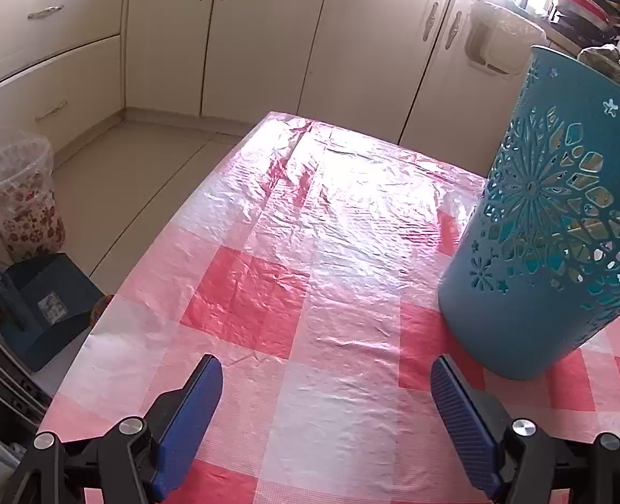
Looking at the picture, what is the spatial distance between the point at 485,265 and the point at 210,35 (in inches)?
46.55

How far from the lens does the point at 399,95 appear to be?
99.8 cm

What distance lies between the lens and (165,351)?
134mm

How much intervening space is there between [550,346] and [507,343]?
25 millimetres

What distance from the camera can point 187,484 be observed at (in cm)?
9.5

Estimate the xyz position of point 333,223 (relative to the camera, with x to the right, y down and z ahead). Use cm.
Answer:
(1.6, -1.9, 22.6)

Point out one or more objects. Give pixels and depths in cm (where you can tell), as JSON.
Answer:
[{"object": "red-and-white checked tablecloth", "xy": [306, 310], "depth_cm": 17.0}, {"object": "blue dustpan", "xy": [50, 305], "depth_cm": 54.9}, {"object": "clear patterned waste bin", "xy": [23, 197]}, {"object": "teal cut-out utensil holder", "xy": [575, 224], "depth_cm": 10.0}]

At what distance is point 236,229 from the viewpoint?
20.0 centimetres

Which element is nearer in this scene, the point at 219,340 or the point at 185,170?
the point at 219,340

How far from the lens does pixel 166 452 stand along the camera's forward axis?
0.066m

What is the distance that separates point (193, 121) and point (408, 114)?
80.7 cm

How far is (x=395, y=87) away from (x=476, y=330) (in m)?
1.029

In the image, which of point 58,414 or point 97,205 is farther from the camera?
point 97,205

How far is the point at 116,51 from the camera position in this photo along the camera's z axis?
938 millimetres

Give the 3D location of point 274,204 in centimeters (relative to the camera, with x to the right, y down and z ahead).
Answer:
(-2.4, -3.3, 22.6)

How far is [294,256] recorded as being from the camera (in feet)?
0.642

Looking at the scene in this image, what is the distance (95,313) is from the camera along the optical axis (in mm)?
503

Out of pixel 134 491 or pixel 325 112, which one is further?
pixel 325 112
